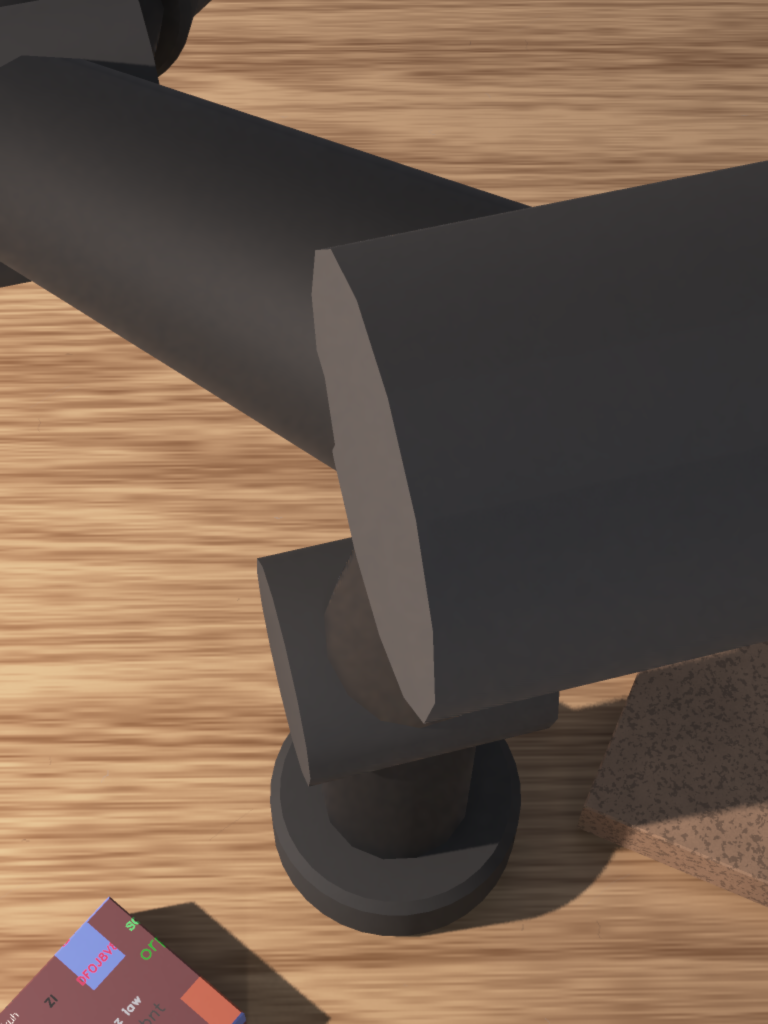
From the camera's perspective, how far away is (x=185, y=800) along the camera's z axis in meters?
0.712

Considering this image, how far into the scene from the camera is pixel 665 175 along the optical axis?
88.4cm

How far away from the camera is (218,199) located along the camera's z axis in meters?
0.335

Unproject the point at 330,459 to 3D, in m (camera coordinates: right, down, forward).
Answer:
(-0.010, -0.009, 0.313)

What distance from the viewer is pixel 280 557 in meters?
0.556

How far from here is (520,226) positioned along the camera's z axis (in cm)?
25.5

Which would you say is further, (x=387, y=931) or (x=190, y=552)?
(x=190, y=552)

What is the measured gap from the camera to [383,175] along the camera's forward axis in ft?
1.038

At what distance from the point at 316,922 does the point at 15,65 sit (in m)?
0.373

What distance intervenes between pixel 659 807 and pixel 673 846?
0.016 metres

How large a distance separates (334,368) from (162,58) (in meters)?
0.294

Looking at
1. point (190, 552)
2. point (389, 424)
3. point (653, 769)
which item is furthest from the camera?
point (190, 552)

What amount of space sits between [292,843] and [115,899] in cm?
8.0

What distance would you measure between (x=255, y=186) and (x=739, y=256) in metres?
0.114

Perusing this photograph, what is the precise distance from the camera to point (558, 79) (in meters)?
0.917

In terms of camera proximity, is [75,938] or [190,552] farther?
[190,552]

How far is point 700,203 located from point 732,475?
43 millimetres

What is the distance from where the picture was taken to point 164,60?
0.542 meters

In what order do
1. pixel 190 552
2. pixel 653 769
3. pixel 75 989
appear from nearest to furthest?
pixel 75 989, pixel 653 769, pixel 190 552

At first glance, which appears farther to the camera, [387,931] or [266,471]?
[266,471]

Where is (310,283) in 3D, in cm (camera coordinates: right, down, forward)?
(-1.3, -3.9, 30.0)

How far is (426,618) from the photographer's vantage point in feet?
0.794

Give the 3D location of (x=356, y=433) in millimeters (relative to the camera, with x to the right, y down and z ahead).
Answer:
(-4, -12, 271)
